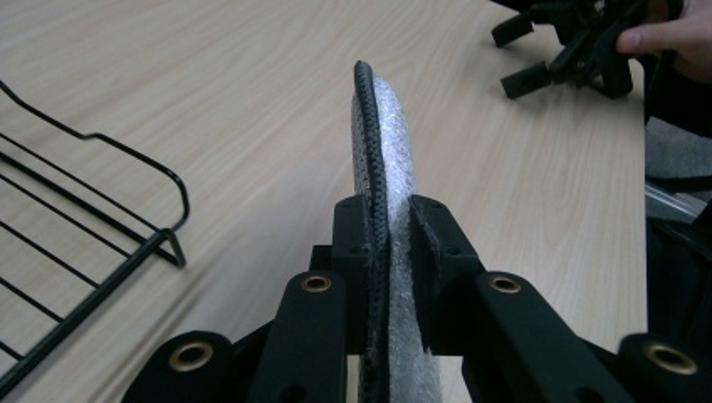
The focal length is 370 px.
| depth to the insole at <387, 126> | 5in |
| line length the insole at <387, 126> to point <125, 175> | 8in |
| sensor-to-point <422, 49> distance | 15in |
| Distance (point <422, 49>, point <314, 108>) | 6in |
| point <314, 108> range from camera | 12in |
